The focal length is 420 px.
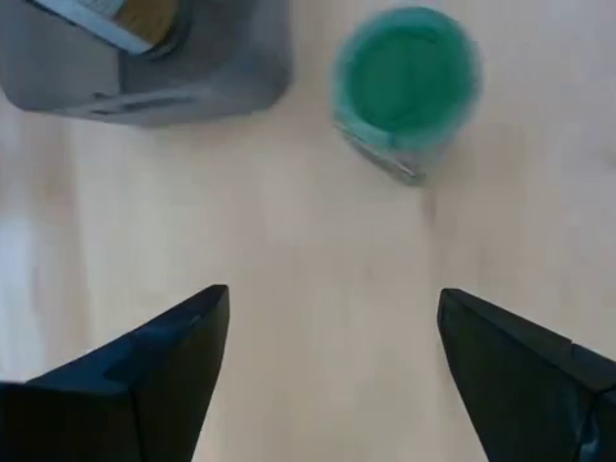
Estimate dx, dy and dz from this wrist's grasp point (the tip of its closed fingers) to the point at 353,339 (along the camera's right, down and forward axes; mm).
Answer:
(19, 42, 129)

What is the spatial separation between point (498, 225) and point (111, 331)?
0.837ft

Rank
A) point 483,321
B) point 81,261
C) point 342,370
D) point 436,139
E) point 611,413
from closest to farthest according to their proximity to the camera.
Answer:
point 611,413 → point 483,321 → point 436,139 → point 342,370 → point 81,261

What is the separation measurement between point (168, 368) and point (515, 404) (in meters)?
0.06

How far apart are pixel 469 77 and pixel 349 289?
0.470 ft

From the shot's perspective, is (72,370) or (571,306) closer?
(72,370)

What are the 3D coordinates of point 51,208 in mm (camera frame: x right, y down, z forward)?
(-184, -16, 291)

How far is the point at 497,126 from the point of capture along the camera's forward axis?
0.21 metres

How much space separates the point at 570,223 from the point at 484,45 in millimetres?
99

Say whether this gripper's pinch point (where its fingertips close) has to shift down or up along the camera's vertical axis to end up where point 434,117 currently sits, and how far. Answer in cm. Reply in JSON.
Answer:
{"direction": "up", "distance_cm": 5.3}

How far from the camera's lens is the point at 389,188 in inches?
9.01

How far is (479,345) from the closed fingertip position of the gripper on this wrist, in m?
0.04

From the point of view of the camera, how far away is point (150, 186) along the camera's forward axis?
0.881 feet

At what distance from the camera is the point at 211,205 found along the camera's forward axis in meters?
0.26

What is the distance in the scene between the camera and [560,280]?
0.688ft

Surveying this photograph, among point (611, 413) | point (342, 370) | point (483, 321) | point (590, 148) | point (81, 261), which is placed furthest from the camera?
point (81, 261)

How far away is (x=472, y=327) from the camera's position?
0.09m

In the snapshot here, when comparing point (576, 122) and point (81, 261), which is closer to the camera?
point (576, 122)

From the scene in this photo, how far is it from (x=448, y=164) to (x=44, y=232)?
10.92 inches

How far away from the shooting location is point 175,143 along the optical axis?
262 millimetres

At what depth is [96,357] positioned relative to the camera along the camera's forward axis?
66 mm

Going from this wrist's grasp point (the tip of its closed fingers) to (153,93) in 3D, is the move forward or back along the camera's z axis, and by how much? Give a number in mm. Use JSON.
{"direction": "forward", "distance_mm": 76}

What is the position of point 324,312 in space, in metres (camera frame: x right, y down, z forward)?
(0.009, 0.048, 0.243)

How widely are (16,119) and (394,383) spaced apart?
0.32 m

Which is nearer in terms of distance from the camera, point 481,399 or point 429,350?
point 481,399

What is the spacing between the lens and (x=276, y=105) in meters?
0.24

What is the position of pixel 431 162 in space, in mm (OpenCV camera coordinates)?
(65, -36, 222)
